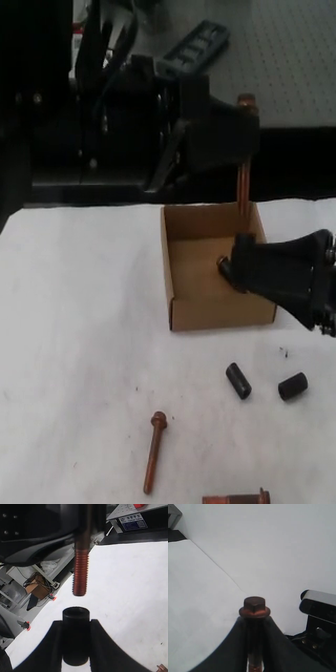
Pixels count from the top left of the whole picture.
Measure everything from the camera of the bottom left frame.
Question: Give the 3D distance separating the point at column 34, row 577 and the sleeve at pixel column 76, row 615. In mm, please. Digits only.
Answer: 2396

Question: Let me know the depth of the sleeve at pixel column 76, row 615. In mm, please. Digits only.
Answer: 107

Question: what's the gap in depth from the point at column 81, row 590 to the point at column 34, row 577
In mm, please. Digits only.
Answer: 2280

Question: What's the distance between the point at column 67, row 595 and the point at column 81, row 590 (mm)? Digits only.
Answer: 554

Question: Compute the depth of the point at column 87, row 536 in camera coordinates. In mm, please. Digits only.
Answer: 110

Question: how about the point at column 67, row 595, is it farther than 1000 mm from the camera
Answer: no

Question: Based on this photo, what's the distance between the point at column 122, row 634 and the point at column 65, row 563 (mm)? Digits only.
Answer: 2184

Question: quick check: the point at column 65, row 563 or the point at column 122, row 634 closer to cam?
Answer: point at column 122, row 634

